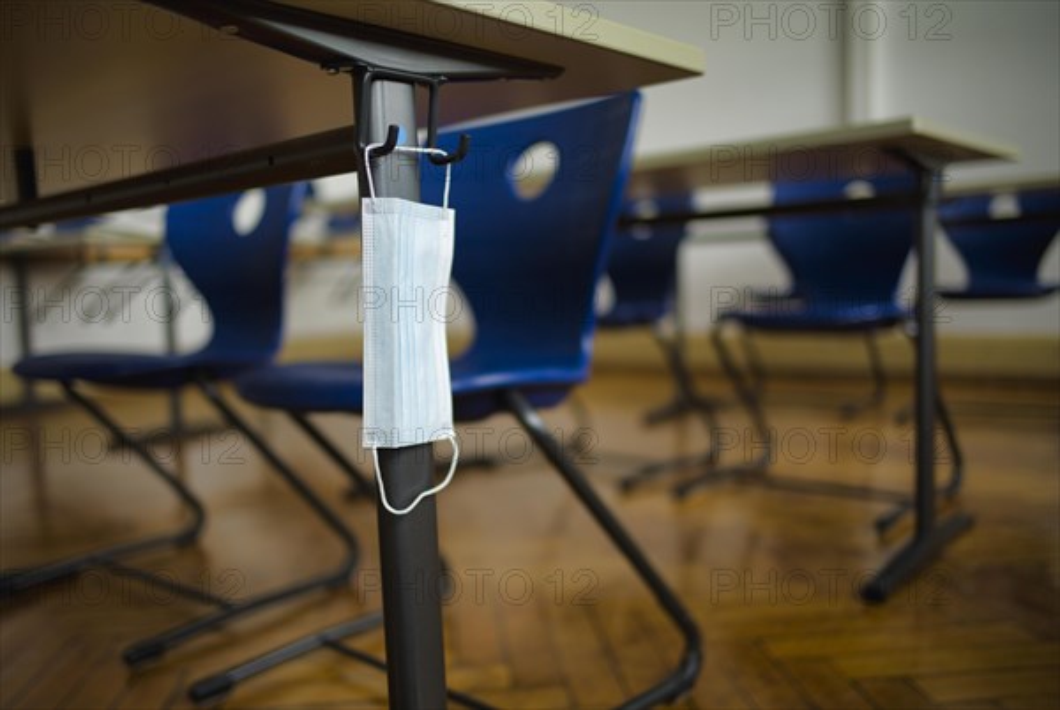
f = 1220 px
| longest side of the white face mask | 260 millimeters |
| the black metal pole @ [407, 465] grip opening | 40 millimeters |
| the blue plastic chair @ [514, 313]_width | 399 millimeters |
